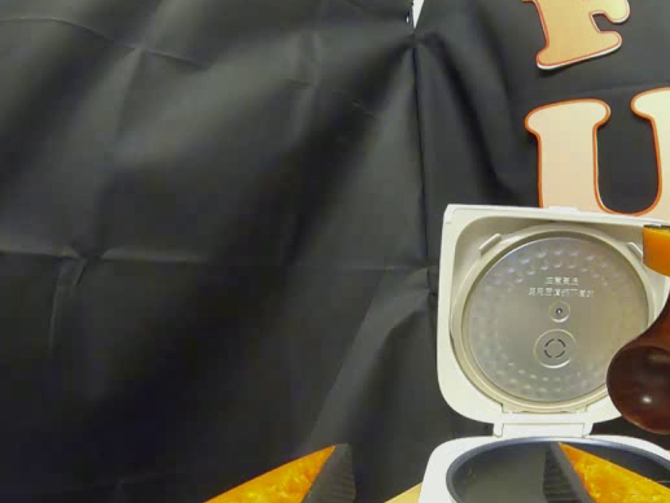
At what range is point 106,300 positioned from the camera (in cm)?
53.7

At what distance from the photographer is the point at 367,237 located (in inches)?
32.88

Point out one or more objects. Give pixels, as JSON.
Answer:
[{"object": "wooden spoon", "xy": [665, 370]}]

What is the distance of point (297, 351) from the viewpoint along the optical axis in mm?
719

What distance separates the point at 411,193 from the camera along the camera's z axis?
90.9 centimetres

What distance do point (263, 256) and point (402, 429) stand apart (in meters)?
0.456

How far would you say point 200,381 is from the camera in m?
0.612

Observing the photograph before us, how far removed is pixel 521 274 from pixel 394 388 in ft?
1.571

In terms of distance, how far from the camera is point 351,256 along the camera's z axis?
0.812 meters

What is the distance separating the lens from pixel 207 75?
0.671 m

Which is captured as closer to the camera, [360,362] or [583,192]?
[583,192]

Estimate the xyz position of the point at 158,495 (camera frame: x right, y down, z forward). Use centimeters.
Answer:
(-32.3, 43.1, 52.8)

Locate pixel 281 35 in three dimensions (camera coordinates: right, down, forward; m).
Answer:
(-0.146, -0.525, 0.791)

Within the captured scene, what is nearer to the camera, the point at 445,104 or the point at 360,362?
the point at 360,362

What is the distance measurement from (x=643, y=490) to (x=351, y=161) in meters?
0.828

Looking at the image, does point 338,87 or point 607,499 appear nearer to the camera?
point 607,499

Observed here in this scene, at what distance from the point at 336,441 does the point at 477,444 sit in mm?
410

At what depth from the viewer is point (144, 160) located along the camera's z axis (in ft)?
1.933
